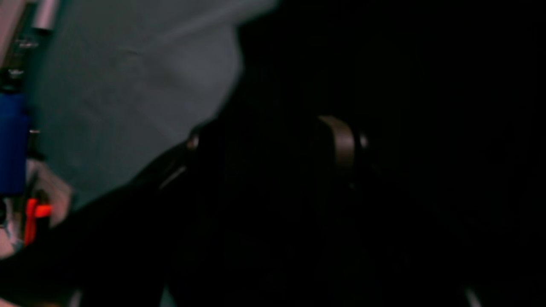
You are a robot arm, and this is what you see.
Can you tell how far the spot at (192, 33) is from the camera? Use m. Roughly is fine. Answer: 0.19
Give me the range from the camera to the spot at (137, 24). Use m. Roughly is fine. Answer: 0.21
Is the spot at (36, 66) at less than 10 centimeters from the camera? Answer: No
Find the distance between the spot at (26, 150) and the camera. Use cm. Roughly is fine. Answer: 27
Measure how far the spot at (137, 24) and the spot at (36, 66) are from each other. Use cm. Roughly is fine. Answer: 17
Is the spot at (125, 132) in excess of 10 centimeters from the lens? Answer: Yes
